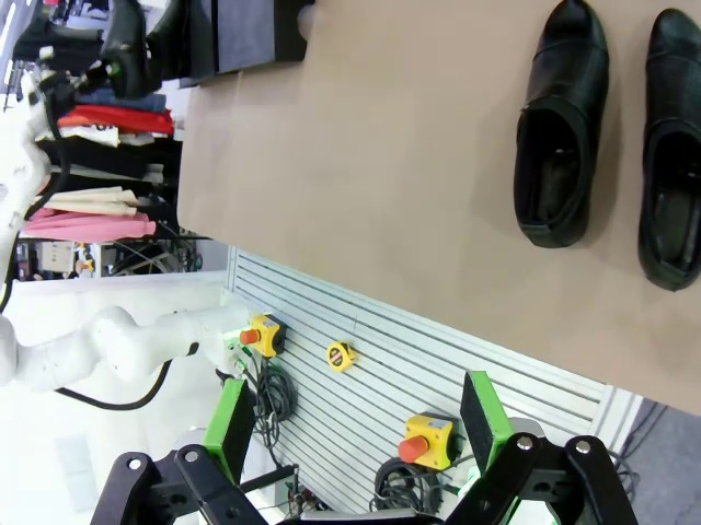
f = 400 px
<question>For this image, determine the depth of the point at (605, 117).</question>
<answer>The point at (605, 117) sits about 32.9 cm away.</answer>
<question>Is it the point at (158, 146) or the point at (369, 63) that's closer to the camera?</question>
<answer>The point at (369, 63) is closest.</answer>
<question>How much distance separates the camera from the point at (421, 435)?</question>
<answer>Somewhere near 61.2 cm.</answer>
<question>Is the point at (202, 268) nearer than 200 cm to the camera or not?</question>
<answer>no</answer>
